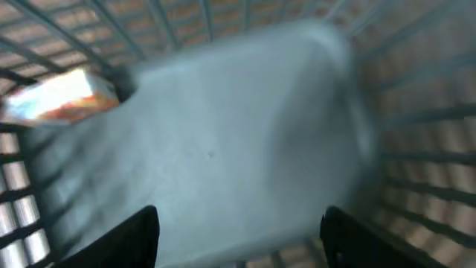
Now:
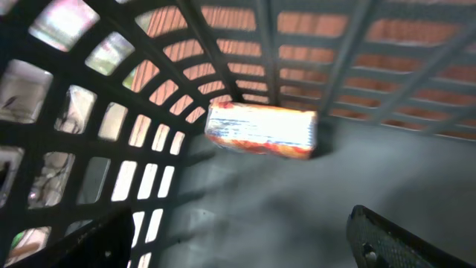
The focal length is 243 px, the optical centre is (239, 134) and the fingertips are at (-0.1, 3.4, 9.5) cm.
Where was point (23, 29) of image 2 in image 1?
out of view
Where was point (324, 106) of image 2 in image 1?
[99, 61]
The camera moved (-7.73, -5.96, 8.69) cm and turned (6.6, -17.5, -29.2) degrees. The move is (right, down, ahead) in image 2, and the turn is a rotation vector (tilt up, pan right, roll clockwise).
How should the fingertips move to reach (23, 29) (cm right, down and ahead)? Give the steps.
Same point in image 1: out of view, so can't triangulate
Estimated depth: about 8.1 cm
Right of the camera = (x - centre x) * depth / focal length = (23 - 239) * 8.1 / 243 = -7.2 cm
Down from the camera = (y - centre y) * depth / focal length = (29 - 134) * 8.1 / 243 = -3.5 cm
Offset = (right, down, depth) - fingertips = (-7.2, -3.5, 8.1) - (-0.1, 3.4, 9.5) = (-7.1, -6.9, -1.4) cm
Between the fingers? no
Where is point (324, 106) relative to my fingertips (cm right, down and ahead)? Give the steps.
Same point in image 1: (99, 61)
Lens distortion: small
Without the rotation = (99, 61) rotated by (-6.6, 17.5, 29.2) degrees = (224, 61)
Shift in x = 224 - 324 = -100 px
Pixels from centre = 224 - 239 = -15 px
Depth = (focal length * move right - pixels from centre * move ahead) / shift = (243 * (-7.73) - (-15) * 8.69) / (-100) = (-1878.39 - (-130.35)) / (-100) = -1748.04 / (-100) = 17.5 cm
Right of the camera = (x - centre x) * depth / focal length = (324 - 239) * 17.5 / 243 = 6.1 cm
Down from the camera = (y - centre y) * depth / focal length = (106 - 134) * 17.5 / 243 = -2.0 cm
Offset = (right, down, depth) - fingertips = (6.1, -2.0, 17.5) - (-0.1, 3.4, 9.5) = (6.2, -5.4, 8.0) cm
Between the fingers? no
